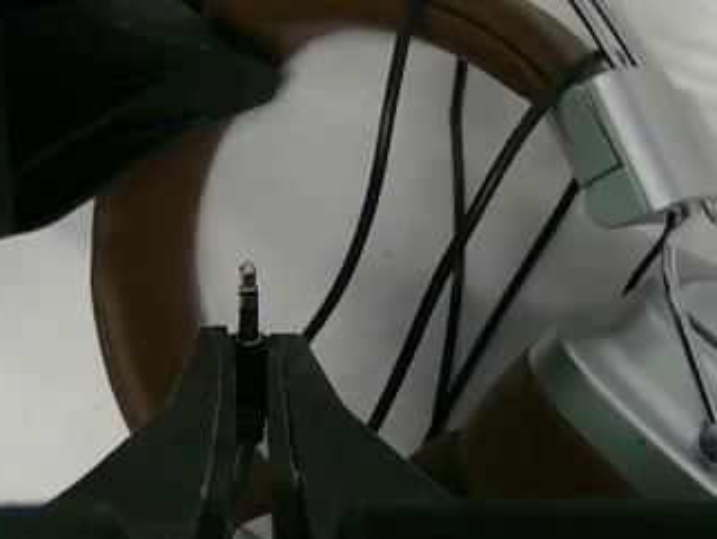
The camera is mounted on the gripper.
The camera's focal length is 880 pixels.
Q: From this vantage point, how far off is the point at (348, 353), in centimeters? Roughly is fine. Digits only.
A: 23
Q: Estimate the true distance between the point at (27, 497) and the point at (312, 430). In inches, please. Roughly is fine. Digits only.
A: 9
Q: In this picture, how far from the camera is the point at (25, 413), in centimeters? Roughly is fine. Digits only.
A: 29
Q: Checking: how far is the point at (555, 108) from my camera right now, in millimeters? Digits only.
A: 156
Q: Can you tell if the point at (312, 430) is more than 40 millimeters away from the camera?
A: Yep
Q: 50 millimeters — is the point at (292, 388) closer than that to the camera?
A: Nope
